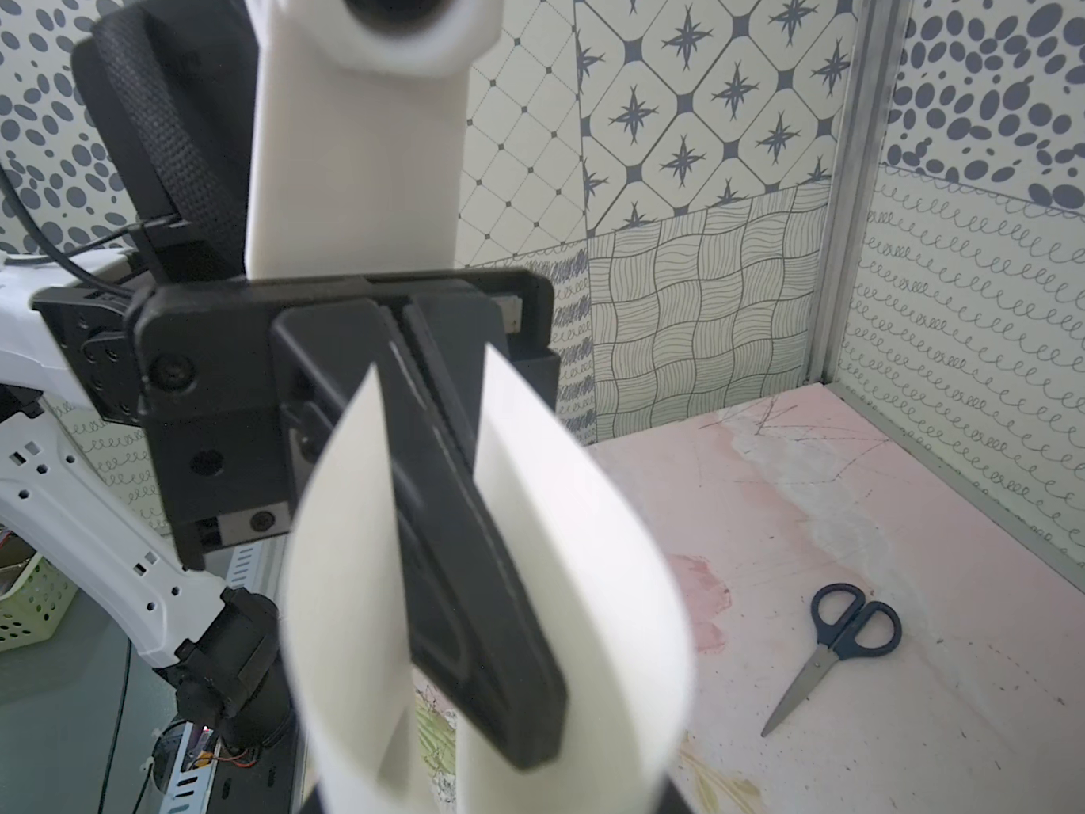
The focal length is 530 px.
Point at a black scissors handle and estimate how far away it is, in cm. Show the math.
Location: (836, 634)
Endpoints: (835, 654), (867, 601)
Size in pixels = √((867 - 835)² + (654 - 601)²) = 62 px
Actual size ≈ 5.6 cm
Distance = focal length · actual size / size in pixels = 530 · 5.6 / 62 = 47.9 cm
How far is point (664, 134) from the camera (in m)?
0.600
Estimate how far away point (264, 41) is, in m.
0.095
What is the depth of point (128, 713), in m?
0.547
